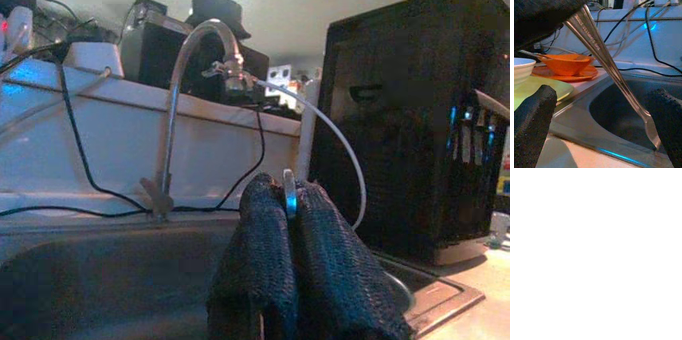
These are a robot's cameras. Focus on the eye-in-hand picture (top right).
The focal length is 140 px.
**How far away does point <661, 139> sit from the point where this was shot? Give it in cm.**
8.5

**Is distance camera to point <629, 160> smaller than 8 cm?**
no

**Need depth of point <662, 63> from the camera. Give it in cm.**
47.0

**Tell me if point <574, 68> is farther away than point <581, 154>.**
yes

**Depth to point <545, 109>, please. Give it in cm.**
7.9

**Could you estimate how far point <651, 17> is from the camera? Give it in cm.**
46.3

